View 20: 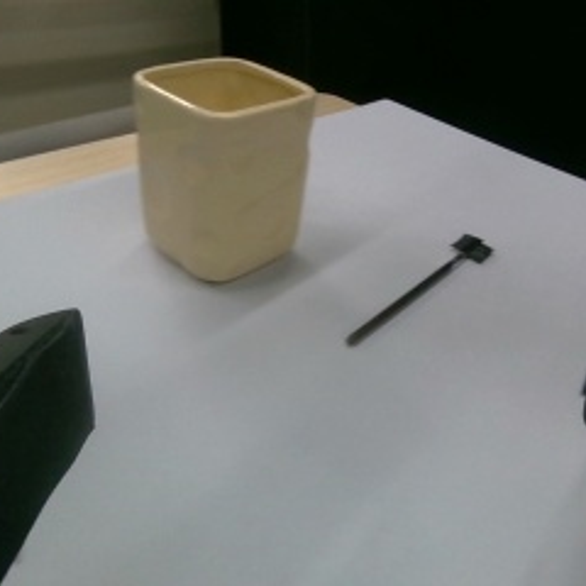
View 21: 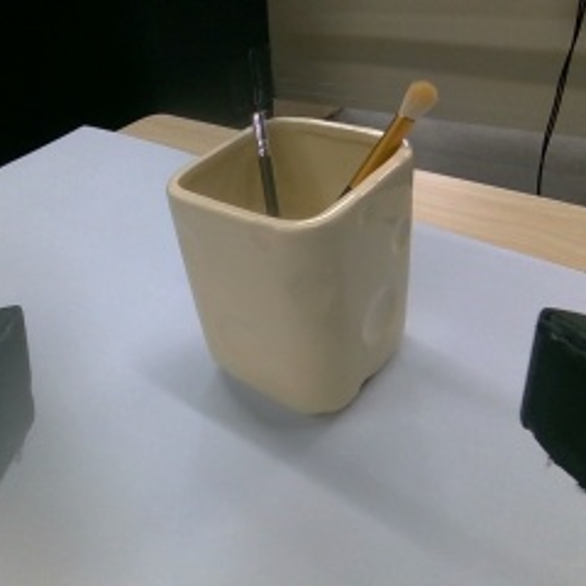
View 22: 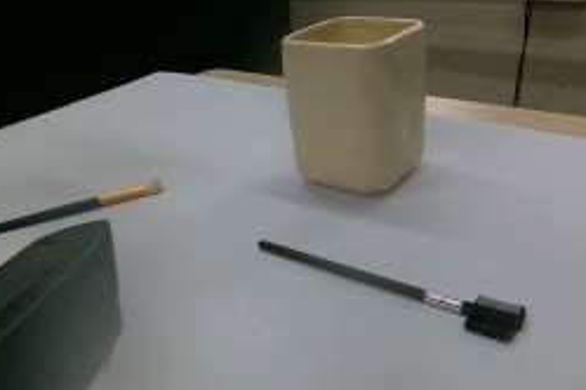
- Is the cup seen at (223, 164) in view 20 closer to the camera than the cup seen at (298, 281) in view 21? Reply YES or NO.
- NO
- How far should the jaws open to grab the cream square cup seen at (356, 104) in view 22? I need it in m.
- 0.098 m
